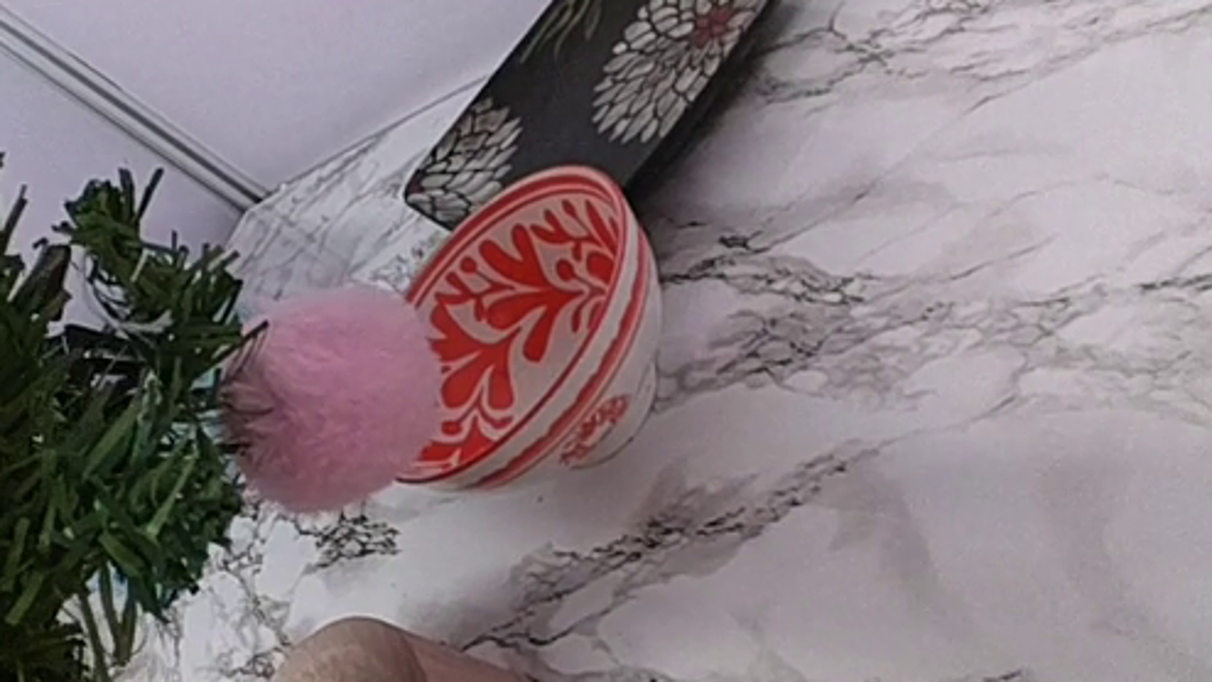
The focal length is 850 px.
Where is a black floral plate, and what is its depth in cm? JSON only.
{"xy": [634, 50], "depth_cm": 38.8}
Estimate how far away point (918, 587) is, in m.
0.18
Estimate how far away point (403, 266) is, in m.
0.47
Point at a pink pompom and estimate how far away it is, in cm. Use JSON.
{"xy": [332, 393], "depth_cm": 19.3}
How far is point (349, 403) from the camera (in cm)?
19.6
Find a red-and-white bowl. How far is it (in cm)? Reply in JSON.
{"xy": [540, 300], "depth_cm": 30.7}
